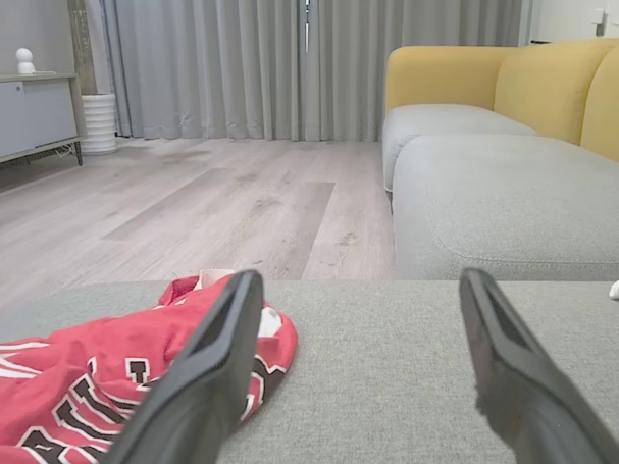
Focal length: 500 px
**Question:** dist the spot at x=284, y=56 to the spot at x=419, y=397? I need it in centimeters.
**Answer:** Roughly 362.6 cm.

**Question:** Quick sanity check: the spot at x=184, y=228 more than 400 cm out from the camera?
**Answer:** No

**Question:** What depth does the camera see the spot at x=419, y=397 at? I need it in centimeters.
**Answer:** Somewhere near 30.2 cm.

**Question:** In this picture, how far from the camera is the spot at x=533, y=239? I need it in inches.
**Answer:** Roughly 26.4 in from the viewpoint.

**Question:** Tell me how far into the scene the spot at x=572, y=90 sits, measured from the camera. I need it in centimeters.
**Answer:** Depth: 163.2 cm.

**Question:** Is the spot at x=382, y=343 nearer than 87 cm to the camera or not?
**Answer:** Yes

